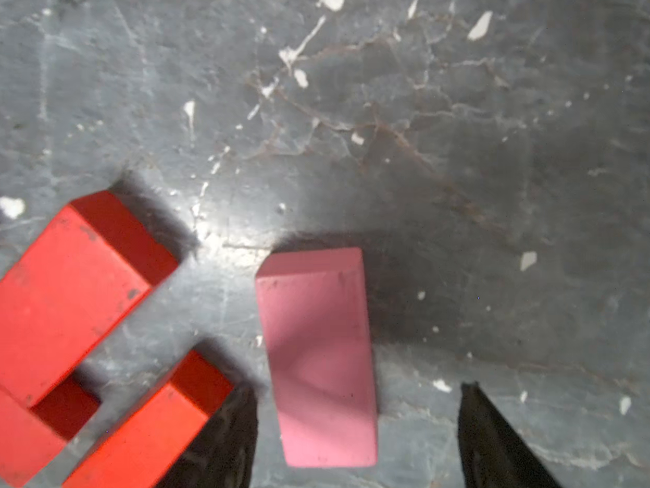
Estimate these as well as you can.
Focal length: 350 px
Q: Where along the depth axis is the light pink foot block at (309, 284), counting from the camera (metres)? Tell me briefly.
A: Maybe 0.092m.
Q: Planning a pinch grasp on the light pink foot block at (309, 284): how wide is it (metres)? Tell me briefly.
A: About 0.029m.
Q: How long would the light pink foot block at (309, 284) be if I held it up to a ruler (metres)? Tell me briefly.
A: I'd guess 0.064m.
